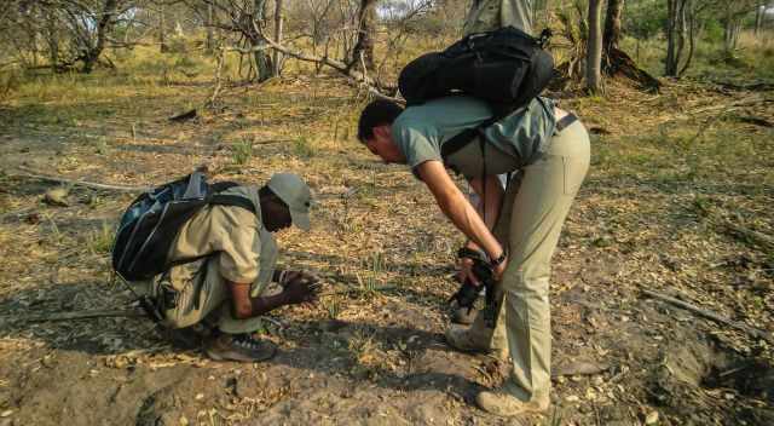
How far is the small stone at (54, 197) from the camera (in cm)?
415.2
